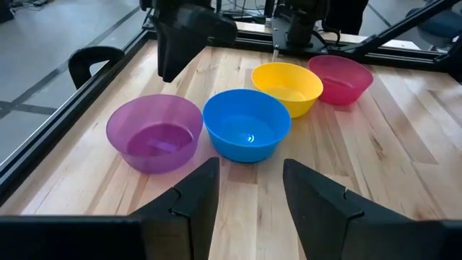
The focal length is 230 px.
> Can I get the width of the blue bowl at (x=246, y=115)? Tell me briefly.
Just about 11.8 cm.
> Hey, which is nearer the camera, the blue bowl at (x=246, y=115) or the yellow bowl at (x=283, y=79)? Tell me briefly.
The blue bowl is closer.
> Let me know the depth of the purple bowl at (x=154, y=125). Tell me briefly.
Estimated at 35.6 cm.
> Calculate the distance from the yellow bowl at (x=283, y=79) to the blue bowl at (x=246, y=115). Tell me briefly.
approx 12.8 cm
